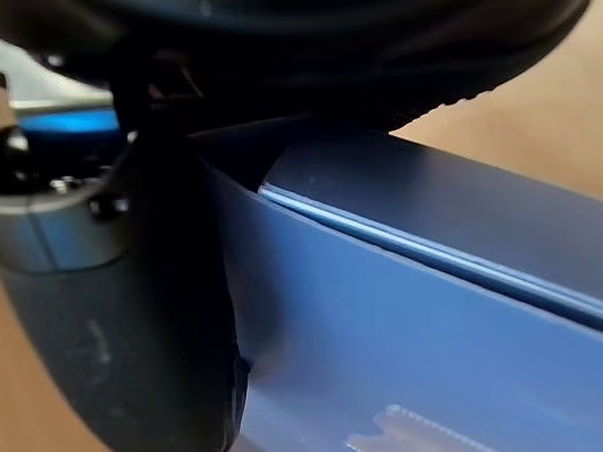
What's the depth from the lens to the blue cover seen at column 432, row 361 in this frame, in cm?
About 7.3 centimetres.
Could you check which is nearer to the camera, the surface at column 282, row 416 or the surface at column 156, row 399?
The surface at column 156, row 399.
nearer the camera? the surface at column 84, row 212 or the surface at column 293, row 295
The surface at column 84, row 212.
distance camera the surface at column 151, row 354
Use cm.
About 6.3 centimetres.
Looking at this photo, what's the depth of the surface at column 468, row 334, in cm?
About 6.3 centimetres.
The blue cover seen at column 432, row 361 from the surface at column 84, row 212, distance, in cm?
About 7.0 centimetres.
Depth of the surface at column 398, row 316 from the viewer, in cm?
About 6.8 centimetres.
